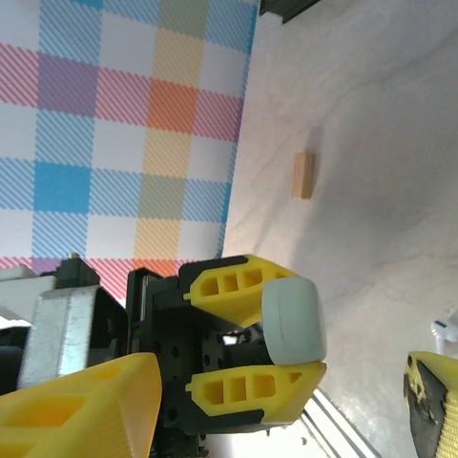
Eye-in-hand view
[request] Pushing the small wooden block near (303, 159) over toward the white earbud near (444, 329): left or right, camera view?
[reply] right
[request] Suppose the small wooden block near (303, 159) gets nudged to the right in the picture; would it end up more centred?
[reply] no
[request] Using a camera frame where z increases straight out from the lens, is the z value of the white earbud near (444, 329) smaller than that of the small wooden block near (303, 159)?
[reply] yes
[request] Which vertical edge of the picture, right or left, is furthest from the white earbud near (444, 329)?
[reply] left
